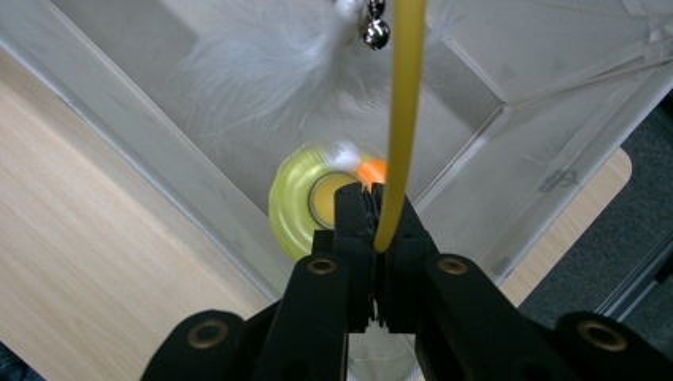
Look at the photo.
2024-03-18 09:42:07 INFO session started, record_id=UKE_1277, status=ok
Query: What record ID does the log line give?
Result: It is UKE_1277.
Query: If you measured straight from the small bell at (376, 32) to the point at (38, 194) with a ruler, what would you get? Report lengths in mm.
Result: 386 millimetres
Query: depth of the point at (161, 230)
Report lengths in mm.
Result: 360 millimetres
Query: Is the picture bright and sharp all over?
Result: No, it is a bit dim and soft, with the feathers looking blurry.
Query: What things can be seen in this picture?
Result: There is a black gripper, a yellow rod, white feathers, shiny metal bells, a round green and yellow object with an orange part, a grey fabric bin, a light wood table and a dark carpet.
Query: How far does the camera sit from the small bell at (376, 32)? Report lengths in mm.
Result: 347 millimetres
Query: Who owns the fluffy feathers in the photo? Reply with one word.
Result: Unknown
